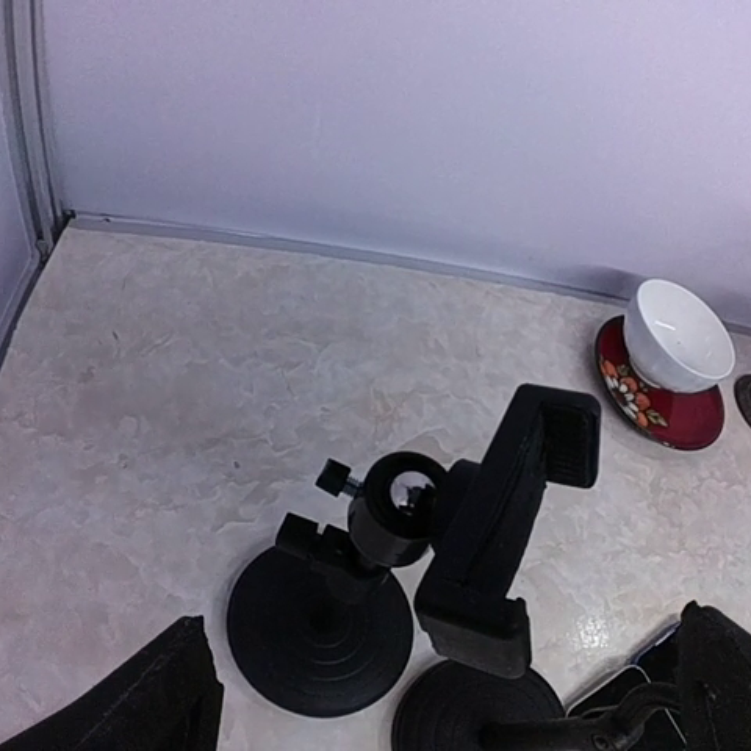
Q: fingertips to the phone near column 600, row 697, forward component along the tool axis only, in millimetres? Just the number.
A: 129
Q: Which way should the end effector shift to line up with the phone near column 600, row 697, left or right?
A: right
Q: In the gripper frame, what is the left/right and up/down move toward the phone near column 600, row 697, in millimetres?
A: right 108, then down 248
